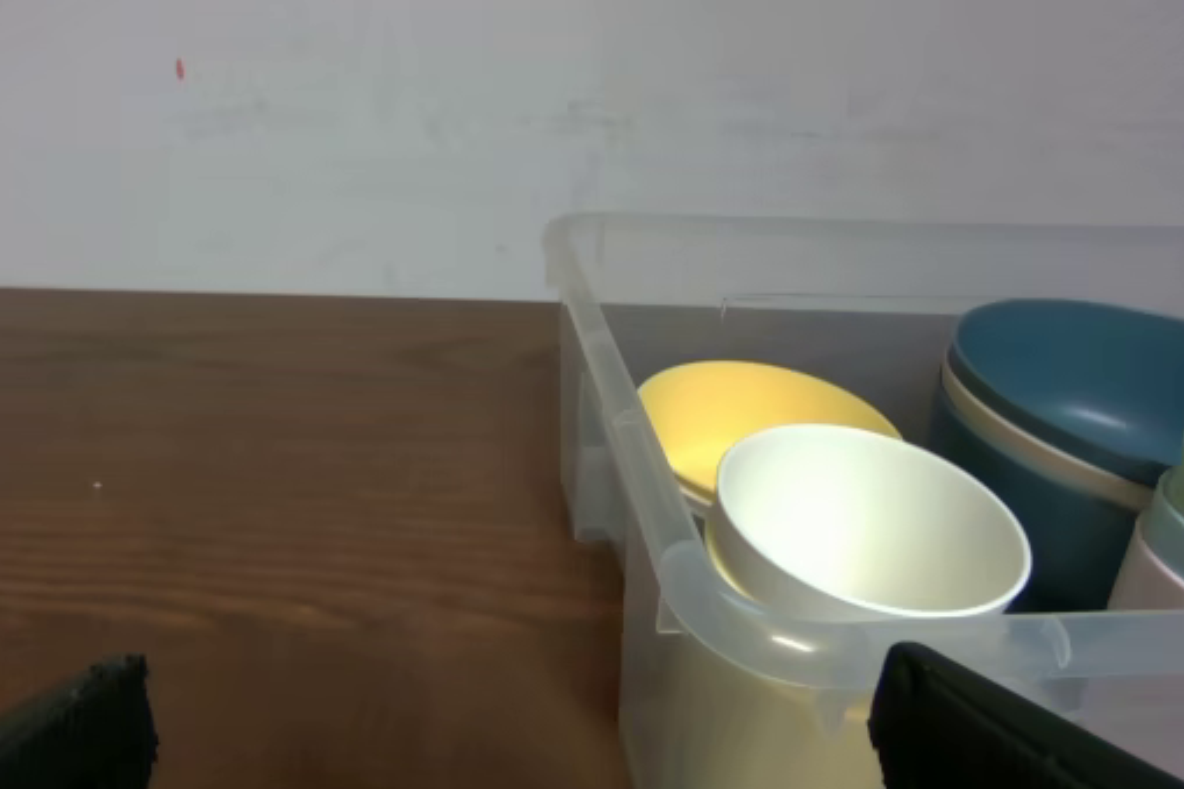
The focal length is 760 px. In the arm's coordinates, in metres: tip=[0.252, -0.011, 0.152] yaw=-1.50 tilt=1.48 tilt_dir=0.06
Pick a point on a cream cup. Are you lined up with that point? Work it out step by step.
Cream cup: pixel (866, 541)
Spot straight below the gripper: below the picture
Gap right in the picture ~ 0.109 m
Gap up in the picture ~ 0.101 m
Picture right, in the arm's axes = (cos(yaw), sin(yaw)) = (cos(-1.50), sin(-1.50)) = (0.071, -0.997)
Picture up, in the arm's axes = (-sin(yaw), cos(yaw)) = (0.997, 0.071)
Move = gap right * picture right + gap up * picture up = 0.109 * (0.071, -0.997) + 0.101 * (0.997, 0.071) = (0.108, -0.102) m
Target = tip + move = (0.252, -0.011) + (0.108, -0.102) = (0.360, -0.113) m
Distance to move = sqrt(0.108**2 + (-0.102)**2) = 0.149 m
Lined up (within 0.02 m)? 0.149 >= 0.02, so no
